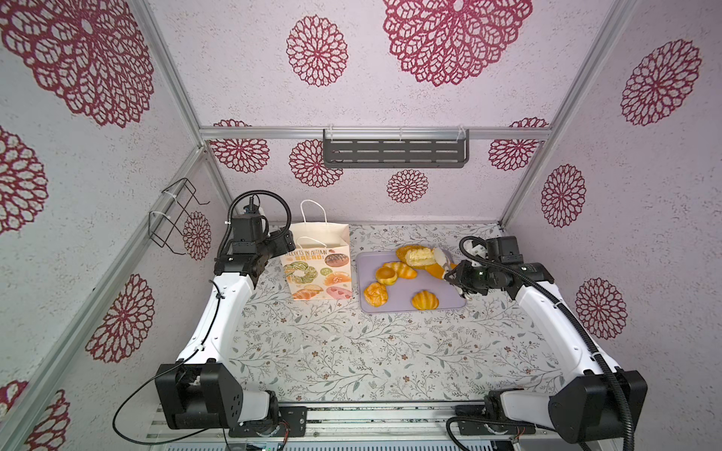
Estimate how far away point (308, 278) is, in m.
0.90
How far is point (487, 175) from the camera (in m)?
1.11
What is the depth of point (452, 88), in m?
0.86
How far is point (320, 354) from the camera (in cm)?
87.7
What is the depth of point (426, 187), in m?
1.15
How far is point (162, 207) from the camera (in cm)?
76.2
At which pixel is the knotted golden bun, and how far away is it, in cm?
(376, 294), 96.6 cm
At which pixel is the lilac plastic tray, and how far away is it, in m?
(399, 298), 0.995 m
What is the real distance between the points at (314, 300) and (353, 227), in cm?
39.0
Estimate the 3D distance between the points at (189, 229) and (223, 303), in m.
0.57
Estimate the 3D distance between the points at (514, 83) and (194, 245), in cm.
114.9
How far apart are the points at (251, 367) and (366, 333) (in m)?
0.37
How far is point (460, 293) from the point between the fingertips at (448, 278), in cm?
8.6
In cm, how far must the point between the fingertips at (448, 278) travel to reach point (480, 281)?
13.9
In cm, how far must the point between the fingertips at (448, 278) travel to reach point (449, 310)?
20.1
